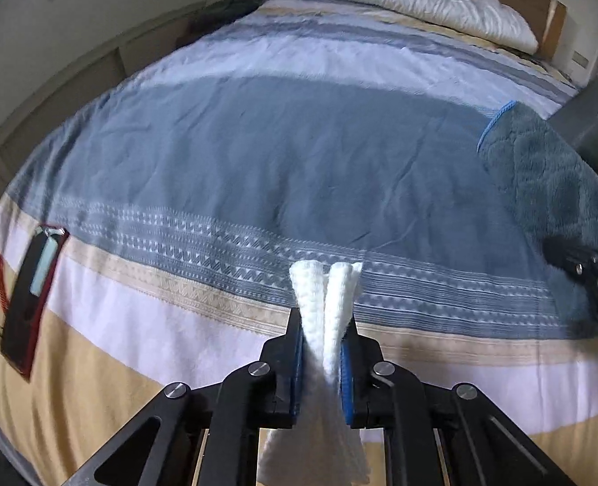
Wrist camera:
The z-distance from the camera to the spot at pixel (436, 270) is seven inches.
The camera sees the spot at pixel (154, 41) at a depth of forty inches.
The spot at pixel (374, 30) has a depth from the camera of twenty-five inches.
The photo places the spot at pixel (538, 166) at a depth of six inches.
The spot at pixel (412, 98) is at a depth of thirteen inches.
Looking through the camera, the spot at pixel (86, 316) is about seven inches away.
